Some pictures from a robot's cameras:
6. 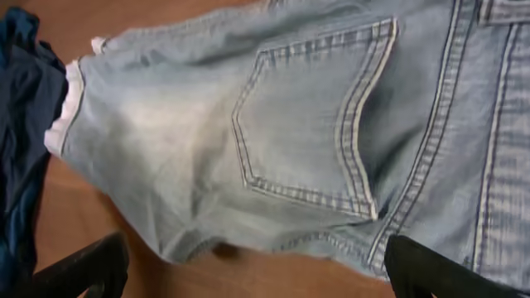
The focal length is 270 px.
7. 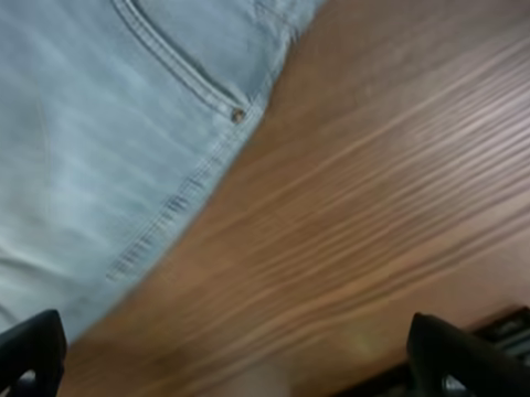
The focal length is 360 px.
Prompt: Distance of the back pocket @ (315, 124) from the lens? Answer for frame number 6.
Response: 22.7 cm.

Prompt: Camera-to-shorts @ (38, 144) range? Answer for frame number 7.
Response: 22.5 cm.

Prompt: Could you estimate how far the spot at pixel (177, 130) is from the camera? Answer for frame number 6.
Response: 31.3 cm.

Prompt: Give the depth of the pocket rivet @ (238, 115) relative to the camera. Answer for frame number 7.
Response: 23.1 cm.

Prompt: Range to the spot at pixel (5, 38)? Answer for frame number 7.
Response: 19.7 cm.

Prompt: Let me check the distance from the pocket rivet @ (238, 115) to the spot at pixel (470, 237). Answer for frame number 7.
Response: 20.8 cm.

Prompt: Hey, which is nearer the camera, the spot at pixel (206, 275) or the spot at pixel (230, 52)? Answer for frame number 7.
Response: The spot at pixel (230, 52).

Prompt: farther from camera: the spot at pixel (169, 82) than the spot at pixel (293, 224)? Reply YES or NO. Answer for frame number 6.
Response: YES.

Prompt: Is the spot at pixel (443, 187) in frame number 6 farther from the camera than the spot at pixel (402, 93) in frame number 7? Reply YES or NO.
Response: NO.

